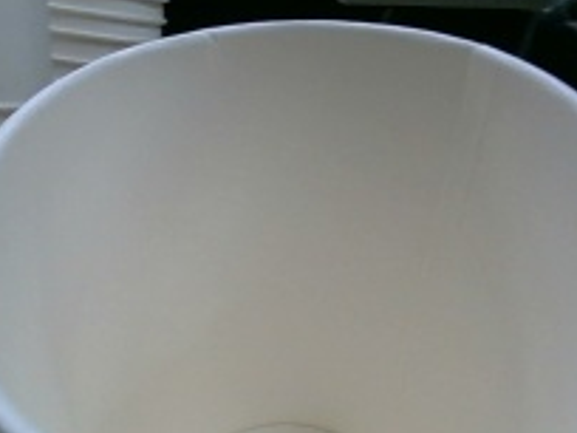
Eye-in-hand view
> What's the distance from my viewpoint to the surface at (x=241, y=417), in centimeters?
approximately 13.7 cm
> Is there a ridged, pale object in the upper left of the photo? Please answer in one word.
Yes
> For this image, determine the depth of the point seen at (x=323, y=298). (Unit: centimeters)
approximately 13.0 cm
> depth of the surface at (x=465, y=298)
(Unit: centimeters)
approximately 10.5 cm
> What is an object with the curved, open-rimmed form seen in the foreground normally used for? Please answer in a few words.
Holding or containing things.
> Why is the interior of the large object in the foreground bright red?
The interior is not bright red; it is a pale, off-white colour.
